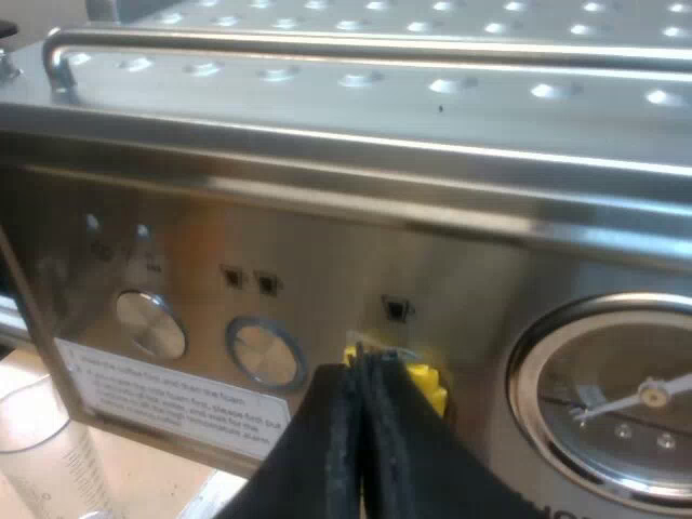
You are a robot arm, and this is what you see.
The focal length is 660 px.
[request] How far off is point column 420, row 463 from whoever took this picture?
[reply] about 8.6 centimeters
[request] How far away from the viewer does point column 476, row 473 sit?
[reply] about 8.7 centimeters
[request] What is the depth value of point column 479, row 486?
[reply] about 8.4 centimeters
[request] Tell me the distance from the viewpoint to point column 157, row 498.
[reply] about 44.3 centimeters
